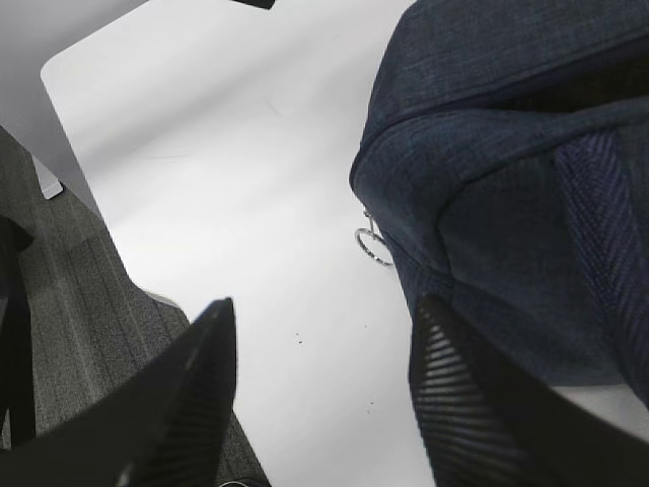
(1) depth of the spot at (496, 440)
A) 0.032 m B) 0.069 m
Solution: B
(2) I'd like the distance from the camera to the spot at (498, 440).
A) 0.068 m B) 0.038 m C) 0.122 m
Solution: A
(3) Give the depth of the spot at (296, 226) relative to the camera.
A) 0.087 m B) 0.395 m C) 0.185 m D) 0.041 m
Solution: B
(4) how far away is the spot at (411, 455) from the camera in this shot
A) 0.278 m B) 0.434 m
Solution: A
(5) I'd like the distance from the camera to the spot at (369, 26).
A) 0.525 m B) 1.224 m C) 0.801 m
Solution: A
